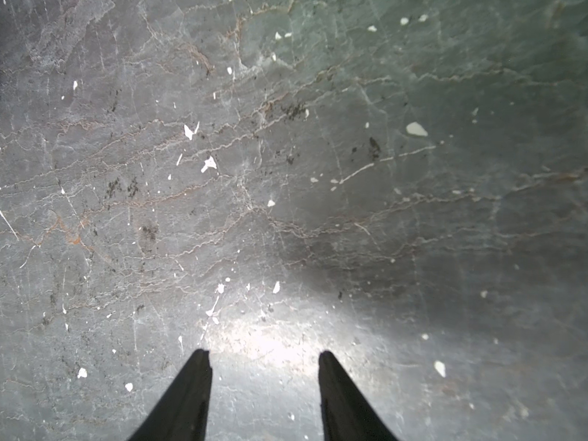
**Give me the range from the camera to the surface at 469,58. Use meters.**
0.115 m

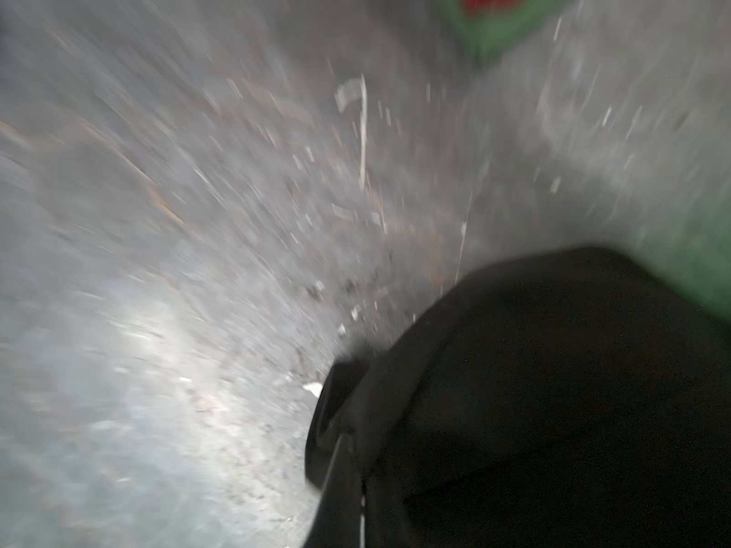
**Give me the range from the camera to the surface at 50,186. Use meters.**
0.178 m

